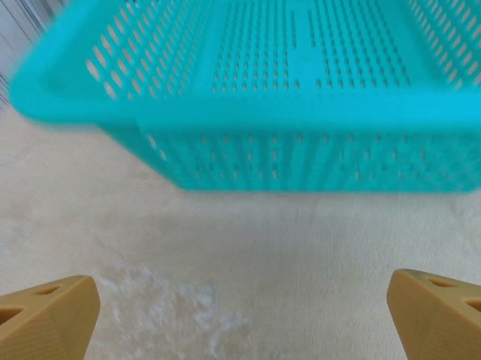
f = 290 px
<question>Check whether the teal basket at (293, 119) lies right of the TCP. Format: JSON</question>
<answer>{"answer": true}</answer>
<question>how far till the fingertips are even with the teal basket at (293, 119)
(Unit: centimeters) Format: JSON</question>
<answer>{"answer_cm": 1.7}</answer>
